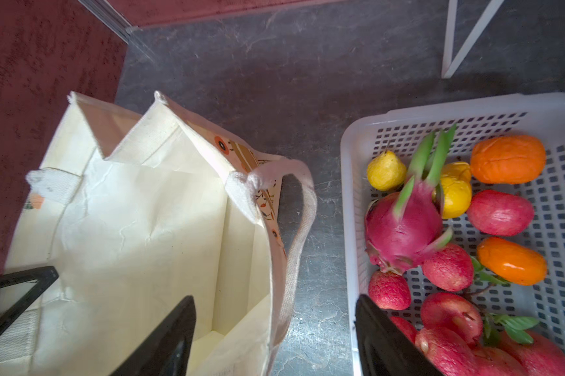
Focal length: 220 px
Question: which object is closer to the fingertips, the orange fruit at (508, 159) or the dragon fruit at (405, 237)? just the name please.
Answer: dragon fruit

Question: In the picture, is the yellow fruit at (386, 167) further left or further right than the orange fruit at (508, 159)?
Answer: left

Question: With respect to the dragon fruit at (405, 237), does the yellow fruit at (386, 167) appear down or up in the frame?
Answer: up

